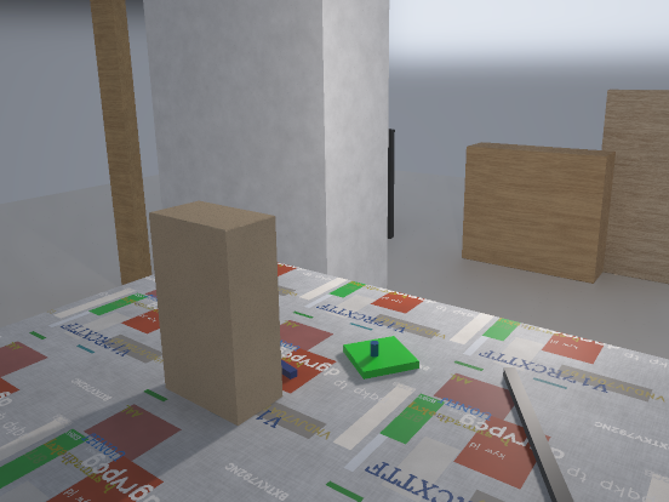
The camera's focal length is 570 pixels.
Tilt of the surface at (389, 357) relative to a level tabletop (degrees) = 0
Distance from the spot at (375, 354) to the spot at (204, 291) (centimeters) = 20.5
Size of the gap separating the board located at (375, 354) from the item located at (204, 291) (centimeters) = 8.4
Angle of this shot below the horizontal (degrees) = 18
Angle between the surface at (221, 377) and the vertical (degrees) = 0
